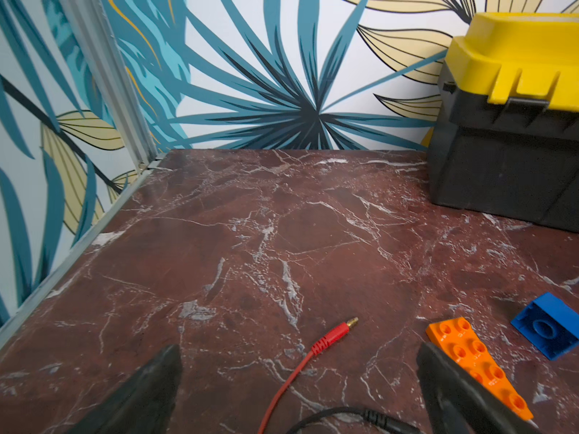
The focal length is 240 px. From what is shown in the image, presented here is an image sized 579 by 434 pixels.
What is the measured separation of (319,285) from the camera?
230mm

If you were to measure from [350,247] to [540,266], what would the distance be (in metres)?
0.192

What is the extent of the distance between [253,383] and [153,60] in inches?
17.04

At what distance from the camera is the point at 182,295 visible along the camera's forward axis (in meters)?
0.227

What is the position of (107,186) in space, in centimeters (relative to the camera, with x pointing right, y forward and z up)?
(-28.8, 39.6, 4.6)

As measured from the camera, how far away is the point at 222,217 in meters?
0.305

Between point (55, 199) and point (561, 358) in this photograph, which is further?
point (55, 199)

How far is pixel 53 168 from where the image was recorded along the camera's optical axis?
311 millimetres

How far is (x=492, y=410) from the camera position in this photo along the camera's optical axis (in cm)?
6.0

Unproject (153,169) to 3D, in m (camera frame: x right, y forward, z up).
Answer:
(-0.213, 0.392, 0.070)

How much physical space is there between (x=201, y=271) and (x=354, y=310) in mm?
151

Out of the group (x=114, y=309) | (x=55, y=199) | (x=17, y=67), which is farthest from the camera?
(x=55, y=199)

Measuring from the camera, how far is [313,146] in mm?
449

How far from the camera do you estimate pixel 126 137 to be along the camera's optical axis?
16.39 inches

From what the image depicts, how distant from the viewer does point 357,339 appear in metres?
0.193

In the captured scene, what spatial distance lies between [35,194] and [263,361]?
321mm

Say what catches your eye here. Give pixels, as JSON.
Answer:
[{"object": "loose red wire", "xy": [330, 335]}]

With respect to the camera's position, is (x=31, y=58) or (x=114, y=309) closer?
(x=114, y=309)
